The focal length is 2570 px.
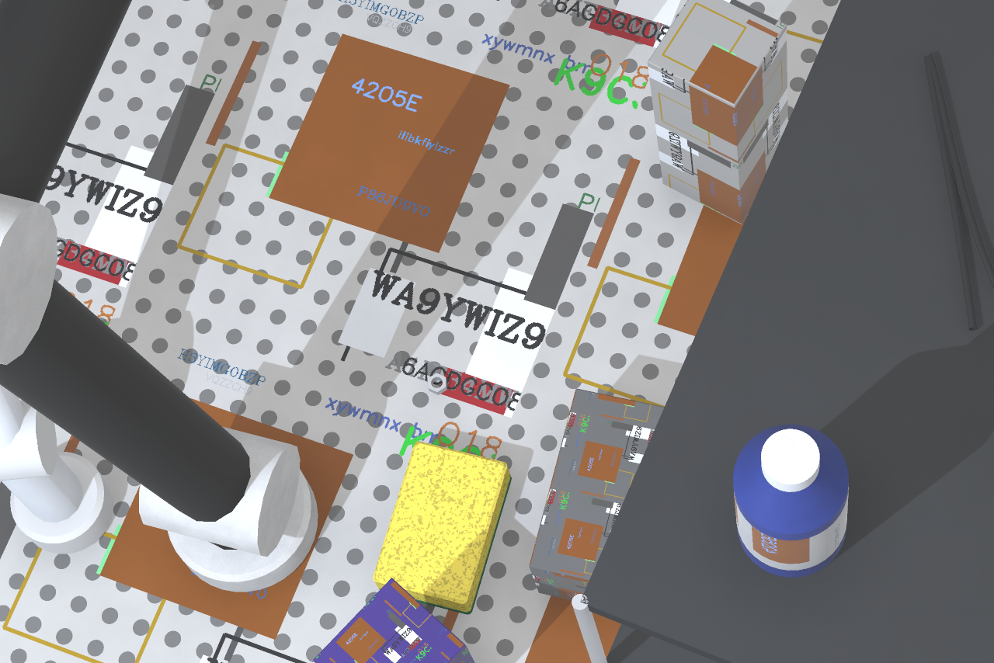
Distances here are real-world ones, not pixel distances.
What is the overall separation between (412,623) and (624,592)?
0.860 feet

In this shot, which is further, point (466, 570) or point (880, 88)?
point (466, 570)

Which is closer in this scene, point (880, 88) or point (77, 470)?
point (880, 88)

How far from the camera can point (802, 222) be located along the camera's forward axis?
4.913 feet

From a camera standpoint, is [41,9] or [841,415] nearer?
[41,9]

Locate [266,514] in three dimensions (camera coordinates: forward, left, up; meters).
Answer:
(1.717, 0.154, -0.122)

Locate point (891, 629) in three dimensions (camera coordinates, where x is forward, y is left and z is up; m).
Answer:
(1.407, -0.216, -0.163)

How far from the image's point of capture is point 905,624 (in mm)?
1407

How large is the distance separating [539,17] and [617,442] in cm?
37.5

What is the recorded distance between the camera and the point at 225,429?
173.9 centimetres

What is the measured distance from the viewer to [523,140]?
6.276ft

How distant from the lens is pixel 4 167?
1.232 metres

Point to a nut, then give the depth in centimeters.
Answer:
(435,378), 184.9 centimeters

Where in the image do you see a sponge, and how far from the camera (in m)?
(443, 526), 1.780 m

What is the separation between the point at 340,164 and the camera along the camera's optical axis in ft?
6.309

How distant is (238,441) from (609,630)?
11.43 inches

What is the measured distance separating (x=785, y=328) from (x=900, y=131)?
0.462 feet

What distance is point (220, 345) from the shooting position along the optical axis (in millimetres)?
1882

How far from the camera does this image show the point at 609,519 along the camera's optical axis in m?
1.729
